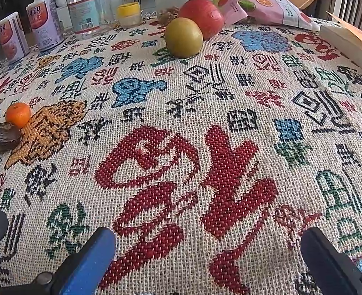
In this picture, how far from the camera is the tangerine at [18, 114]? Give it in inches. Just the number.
8

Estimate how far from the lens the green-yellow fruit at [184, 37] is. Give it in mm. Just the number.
244

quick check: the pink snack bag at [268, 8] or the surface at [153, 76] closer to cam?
surface at [153, 76]

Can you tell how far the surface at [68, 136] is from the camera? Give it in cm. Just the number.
19

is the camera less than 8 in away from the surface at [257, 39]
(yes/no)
no

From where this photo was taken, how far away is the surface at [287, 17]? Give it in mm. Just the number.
330

